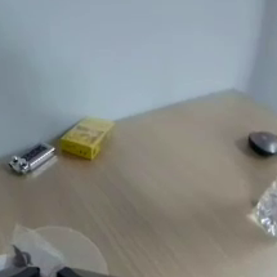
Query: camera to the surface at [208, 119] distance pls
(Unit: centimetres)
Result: 45.7cm
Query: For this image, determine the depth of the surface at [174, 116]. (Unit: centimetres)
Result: 43.7cm
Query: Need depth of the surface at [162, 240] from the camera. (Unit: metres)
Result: 0.199m
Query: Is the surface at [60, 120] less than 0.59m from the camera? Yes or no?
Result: yes
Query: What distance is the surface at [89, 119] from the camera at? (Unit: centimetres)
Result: 34.2cm
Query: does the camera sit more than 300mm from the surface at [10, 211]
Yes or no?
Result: no
